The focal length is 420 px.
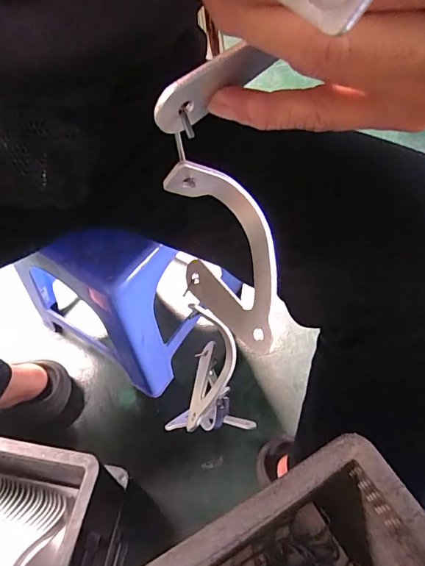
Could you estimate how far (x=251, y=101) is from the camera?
0.141 m

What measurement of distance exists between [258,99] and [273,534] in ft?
1.019

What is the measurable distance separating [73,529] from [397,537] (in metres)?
0.264

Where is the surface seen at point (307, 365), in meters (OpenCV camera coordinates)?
(0.150, 0.130, 0.659)

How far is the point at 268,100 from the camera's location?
0.458 ft

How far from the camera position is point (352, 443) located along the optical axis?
24.7cm

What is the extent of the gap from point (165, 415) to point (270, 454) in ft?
0.578

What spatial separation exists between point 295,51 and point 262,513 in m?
0.221

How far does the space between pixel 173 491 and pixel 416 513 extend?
0.415 metres

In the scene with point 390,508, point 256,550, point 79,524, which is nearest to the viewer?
point 390,508

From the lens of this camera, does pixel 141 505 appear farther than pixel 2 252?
Yes

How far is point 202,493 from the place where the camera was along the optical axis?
22.31 inches

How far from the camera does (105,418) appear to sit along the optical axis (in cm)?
63.8

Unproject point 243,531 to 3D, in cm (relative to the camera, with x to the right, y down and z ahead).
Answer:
(1.6, 13.3, 22.4)

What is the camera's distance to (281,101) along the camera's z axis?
0.454 feet

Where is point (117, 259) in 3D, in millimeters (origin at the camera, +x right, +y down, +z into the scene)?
(-108, -27, 475)

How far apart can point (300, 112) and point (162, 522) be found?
1.833ft

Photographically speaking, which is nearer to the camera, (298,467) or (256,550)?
(298,467)

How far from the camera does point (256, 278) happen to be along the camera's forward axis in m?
0.197

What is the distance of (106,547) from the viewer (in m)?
0.439

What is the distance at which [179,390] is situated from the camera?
0.663 meters

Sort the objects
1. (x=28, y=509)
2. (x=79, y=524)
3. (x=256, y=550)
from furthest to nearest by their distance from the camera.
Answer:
(x=28, y=509) > (x=79, y=524) > (x=256, y=550)

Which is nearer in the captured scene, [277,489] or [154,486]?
[277,489]
